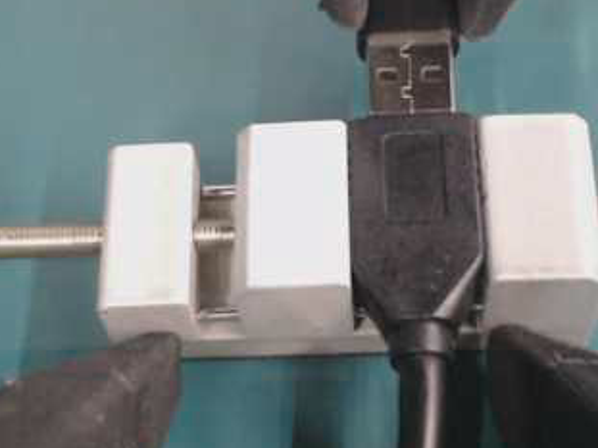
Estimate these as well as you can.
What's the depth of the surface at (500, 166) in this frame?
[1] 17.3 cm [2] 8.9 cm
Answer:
1
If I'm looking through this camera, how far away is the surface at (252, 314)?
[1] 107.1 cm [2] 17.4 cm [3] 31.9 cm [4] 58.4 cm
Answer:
2
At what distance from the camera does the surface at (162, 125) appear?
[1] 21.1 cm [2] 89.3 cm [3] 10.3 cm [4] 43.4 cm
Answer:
1
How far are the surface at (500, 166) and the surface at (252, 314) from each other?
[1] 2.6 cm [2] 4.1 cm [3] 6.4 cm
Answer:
2
